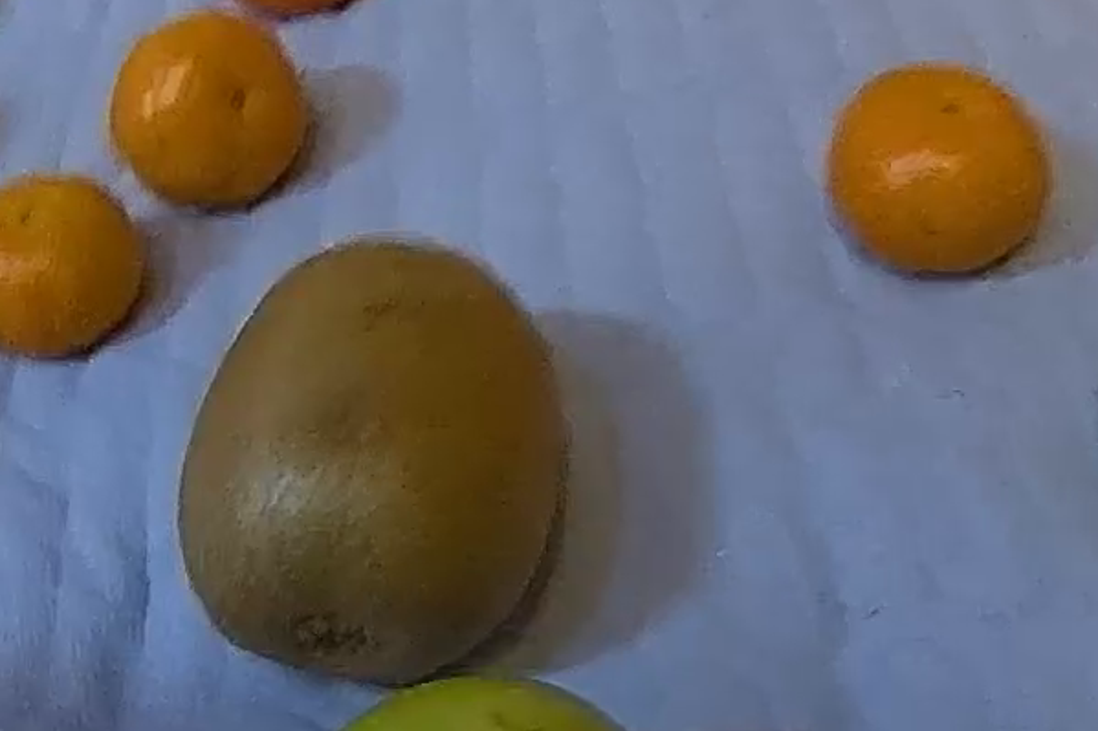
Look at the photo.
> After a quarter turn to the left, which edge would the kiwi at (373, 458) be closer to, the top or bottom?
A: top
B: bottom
B
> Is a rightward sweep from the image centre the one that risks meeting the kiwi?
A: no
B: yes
A
